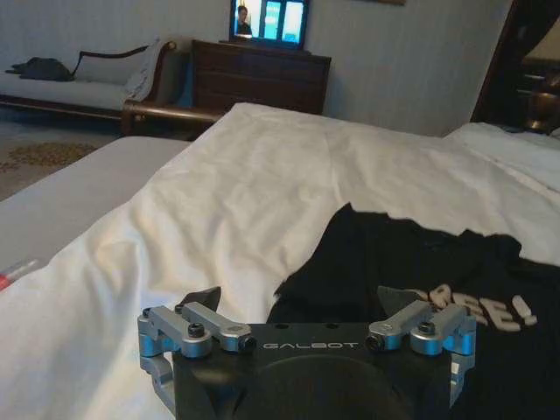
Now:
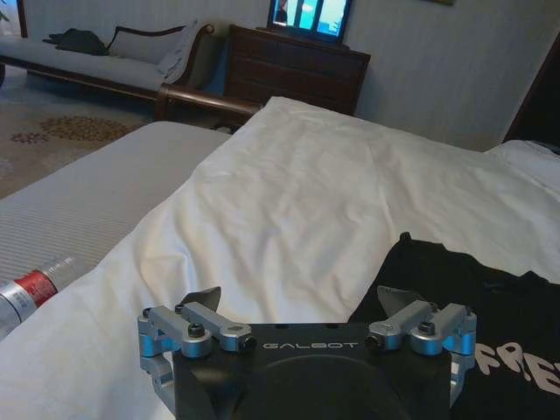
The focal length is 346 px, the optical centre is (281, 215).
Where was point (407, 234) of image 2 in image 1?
[349, 204]
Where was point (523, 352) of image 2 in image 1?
[454, 292]
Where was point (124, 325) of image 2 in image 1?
[75, 297]
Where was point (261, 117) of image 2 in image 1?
[223, 122]
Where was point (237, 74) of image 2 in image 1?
[204, 88]
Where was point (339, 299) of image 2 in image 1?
[283, 263]
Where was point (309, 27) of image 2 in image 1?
[274, 37]
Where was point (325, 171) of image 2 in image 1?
[281, 162]
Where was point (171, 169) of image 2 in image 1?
[138, 179]
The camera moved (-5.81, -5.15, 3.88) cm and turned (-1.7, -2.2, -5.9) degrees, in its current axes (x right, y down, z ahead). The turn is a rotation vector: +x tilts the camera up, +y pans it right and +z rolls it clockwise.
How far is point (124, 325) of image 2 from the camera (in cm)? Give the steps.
Same point in image 1: (75, 297)
Lens distortion: small
With the camera's turn undone = (75, 297) rotated by (1.7, 2.2, 5.9) degrees = (87, 264)
Shift in y = 264 - 325 = -61 px
Pixels from centre = 264 - 215 = 49 px
Depth = (focal length * move down - pixels from centre * move ahead) / shift = (346 * (-5.15) - 49 * 3.88) / (-61) = (-1781.9 - 190.12) / (-61) = -1972.02 / (-61) = 32.3 cm
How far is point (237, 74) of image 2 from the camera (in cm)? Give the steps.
Same point in image 1: (204, 88)
Lens distortion: small
With the camera's turn undone = (204, 88) rotated by (1.7, 2.2, 5.9) degrees = (231, 71)
Shift in x = 231 - 237 = -6 px, too small to triangulate
Estimated depth ≈ 286.2 cm
